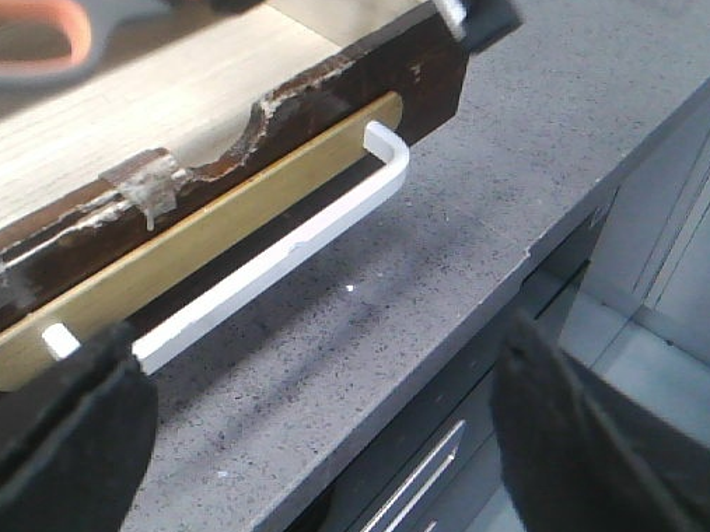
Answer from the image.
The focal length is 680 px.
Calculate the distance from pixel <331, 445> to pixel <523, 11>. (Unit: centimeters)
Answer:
49.2
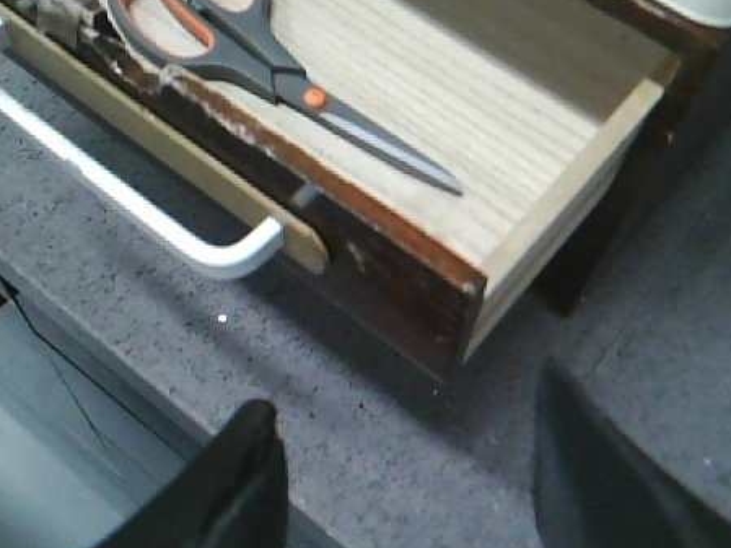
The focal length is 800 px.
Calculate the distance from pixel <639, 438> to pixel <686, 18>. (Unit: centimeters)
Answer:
22.8
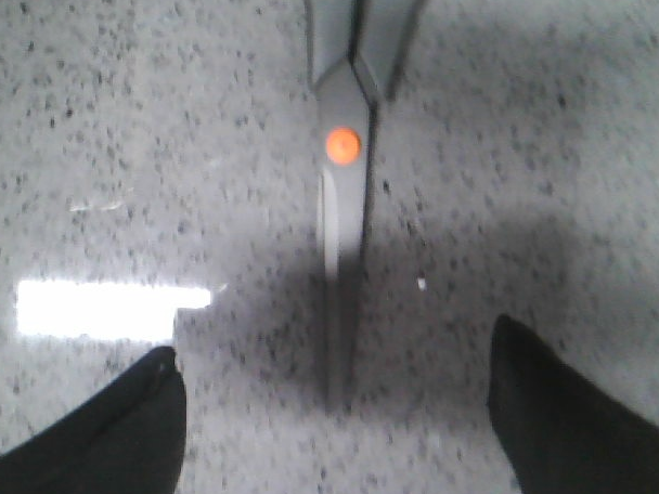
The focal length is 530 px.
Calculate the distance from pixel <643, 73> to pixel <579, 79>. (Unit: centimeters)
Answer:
2.0
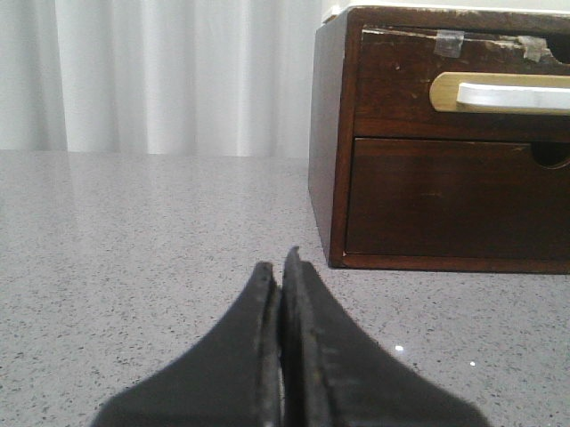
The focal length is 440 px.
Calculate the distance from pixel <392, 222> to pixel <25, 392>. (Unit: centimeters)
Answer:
27.5
